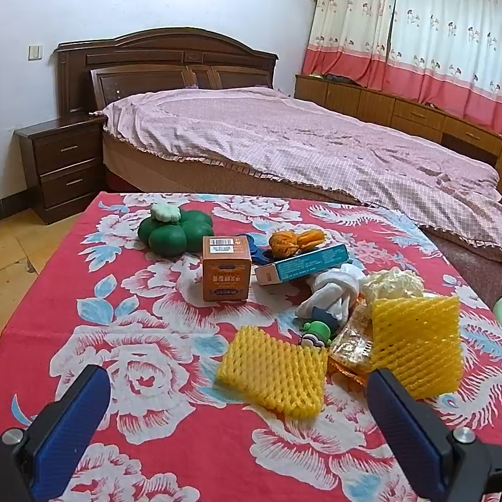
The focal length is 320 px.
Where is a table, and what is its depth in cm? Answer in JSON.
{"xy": [192, 454], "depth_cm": 18.9}
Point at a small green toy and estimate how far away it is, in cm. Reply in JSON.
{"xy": [317, 332], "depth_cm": 26.3}
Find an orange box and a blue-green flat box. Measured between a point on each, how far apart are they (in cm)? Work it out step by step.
Orange box: at (226, 270), depth ~ 29.1 cm
Blue-green flat box: at (301, 265), depth ~ 30.3 cm
Gap across the image ~ 7.2 cm
Depth gap = 30.3 - 29.1 = 1.2 cm
Distance = sqrt(gap across the image**2 + depth gap**2) = sqrt(7.2**2 + 1.2**2) = 7.3 cm
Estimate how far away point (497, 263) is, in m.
0.642
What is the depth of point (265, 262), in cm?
36.5
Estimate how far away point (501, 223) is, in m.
0.673
